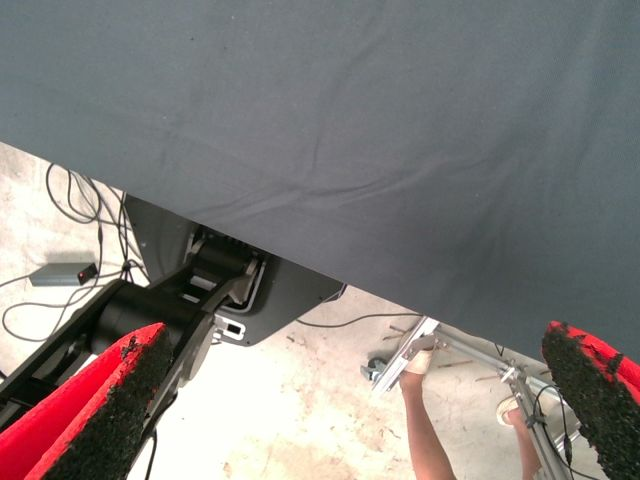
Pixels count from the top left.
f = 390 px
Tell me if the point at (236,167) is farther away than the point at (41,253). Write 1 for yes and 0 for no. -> 0
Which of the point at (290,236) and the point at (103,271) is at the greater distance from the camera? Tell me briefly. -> The point at (103,271) is farther.
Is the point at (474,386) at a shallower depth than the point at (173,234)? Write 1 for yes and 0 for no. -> 0
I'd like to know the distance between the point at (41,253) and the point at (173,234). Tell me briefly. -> About 68.2 cm.
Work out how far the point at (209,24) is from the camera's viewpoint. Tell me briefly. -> About 24.5 cm.
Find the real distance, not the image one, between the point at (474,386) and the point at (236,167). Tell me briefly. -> About 128.4 cm.
